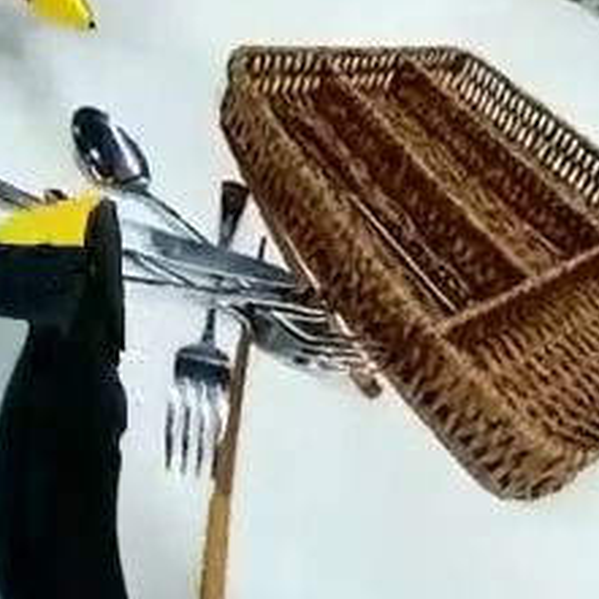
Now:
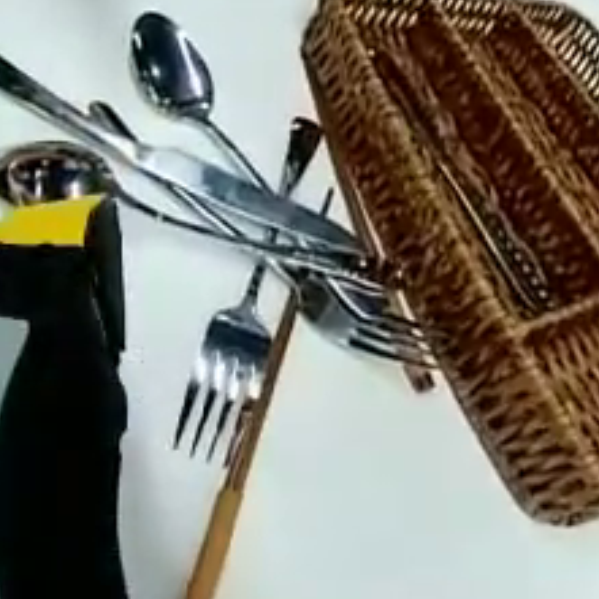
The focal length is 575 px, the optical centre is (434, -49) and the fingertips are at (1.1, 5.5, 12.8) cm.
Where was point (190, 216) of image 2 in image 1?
[144, 273]
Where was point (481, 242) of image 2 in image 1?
[403, 264]
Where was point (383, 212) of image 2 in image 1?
[311, 249]
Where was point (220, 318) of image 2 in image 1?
[184, 354]
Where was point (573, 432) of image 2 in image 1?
[512, 411]
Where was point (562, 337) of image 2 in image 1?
[493, 335]
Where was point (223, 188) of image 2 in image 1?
[170, 247]
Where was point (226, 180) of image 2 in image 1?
[171, 240]
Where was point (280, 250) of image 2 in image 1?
[226, 292]
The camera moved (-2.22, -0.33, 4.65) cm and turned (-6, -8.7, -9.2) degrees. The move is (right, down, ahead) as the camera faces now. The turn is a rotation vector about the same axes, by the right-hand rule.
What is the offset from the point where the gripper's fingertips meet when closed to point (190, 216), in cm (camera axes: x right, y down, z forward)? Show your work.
Same point in image 1: (144, 273)
Lens distortion: too large to triangulate
Estimated depth ≈ 22.8 cm
Right of the camera ≈ -11.3 cm
Down from the camera ≈ 12.3 cm
Offset = (right, down, depth) − fingertips = (-11.3, 12.3, 22.8) − (1.1, 5.5, 12.8) = (-12.4, 6.8, 10.0) cm
Between the fingers? no
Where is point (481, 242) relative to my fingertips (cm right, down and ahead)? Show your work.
Same point in image 1: (403, 264)
Lens distortion: too large to triangulate
Estimated depth ≈ 28.8 cm
Right of the camera ≈ 2.6 cm
Down from the camera ≈ 16.1 cm
Offset = (right, down, depth) − fingertips = (2.6, 16.1, 28.8) − (1.1, 5.5, 12.8) = (1.5, 10.6, 16.0) cm
Between the fingers? no
